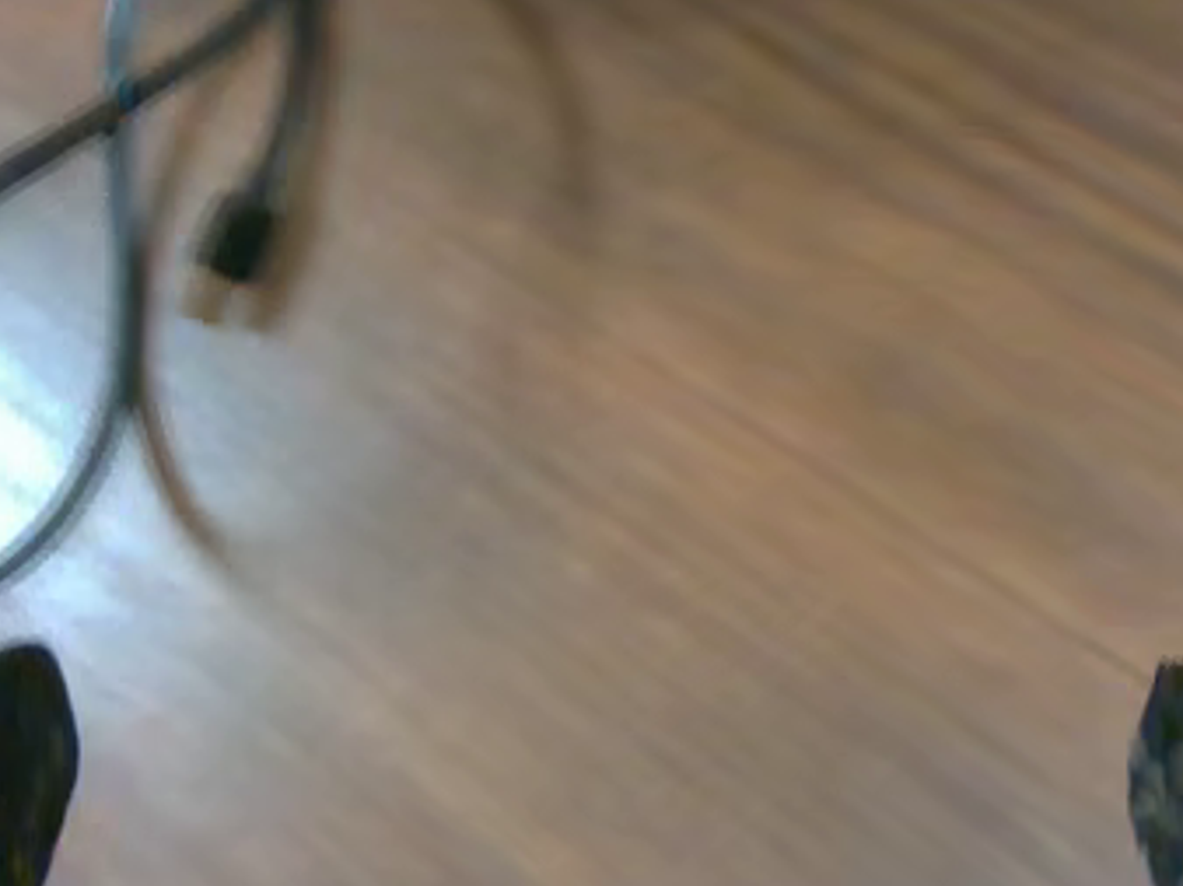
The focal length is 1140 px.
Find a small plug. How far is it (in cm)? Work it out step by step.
Location: (239, 239)
Opposite edges: (214, 325), (251, 194)
Size in pixels = √((251 - 214)² + (325 - 194)²) = 136 px
Real size ≈ 3.4 cm
Depth = focal length · real size / size in pixels = 1140 · 3.4 / 136 = 28.5 cm
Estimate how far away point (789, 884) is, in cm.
22.5
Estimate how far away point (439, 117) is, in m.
0.275
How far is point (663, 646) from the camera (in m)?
0.240
